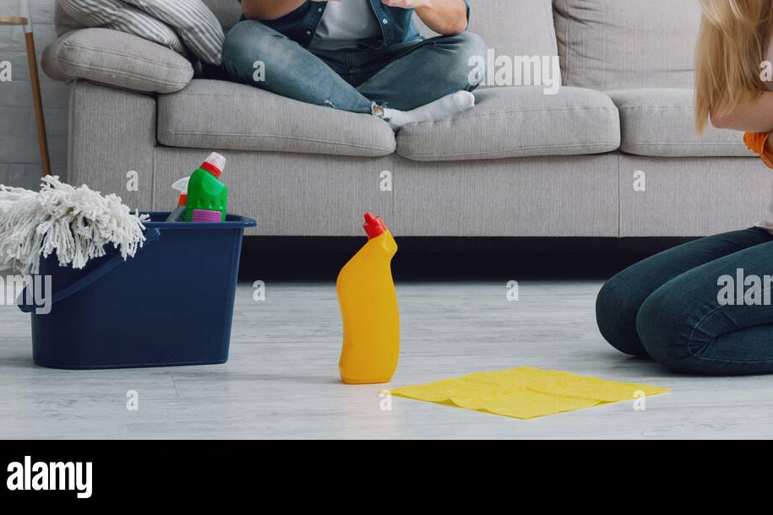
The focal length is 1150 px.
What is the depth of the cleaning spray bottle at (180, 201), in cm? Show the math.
Edge pixels: (181, 178), (175, 221)
Real span ≈ 7.1 cm
Span in pixels = √((181 - 175)² + (221 - 178)²) = 43 px
Distance from the camera = focal length × real span / span in pixels = 1150 × 7.1 / 43 = 189.9 cm
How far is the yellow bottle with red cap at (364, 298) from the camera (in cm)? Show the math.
Edge pixels: (365, 213), (370, 385)
Real span ≈ 25.0 cm
Span in pixels = √((370 - 365)² + (385 - 213)²) = 172 px
Distance from the camera = focal length × real span / span in pixels = 1150 × 25.0 / 172 = 167.2 cm
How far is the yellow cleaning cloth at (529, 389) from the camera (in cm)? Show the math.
Edge pixels: (389, 393), (666, 393)
Real span ≈ 39.0 cm
Span in pixels = 666 - 389 = 277 px
Distance from the camera = focal length × real span / span in pixels = 1150 × 39.0 / 277 = 161.9 cm
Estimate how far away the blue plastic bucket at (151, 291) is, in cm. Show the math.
Edge pixels: (21, 304), (233, 304)
Real span ≈ 32.3 cm
Span in pixels = 233 - 21 = 212 px
Distance from the camera = focal length × real span / span in pixels = 1150 × 32.3 / 212 = 175.2 cm
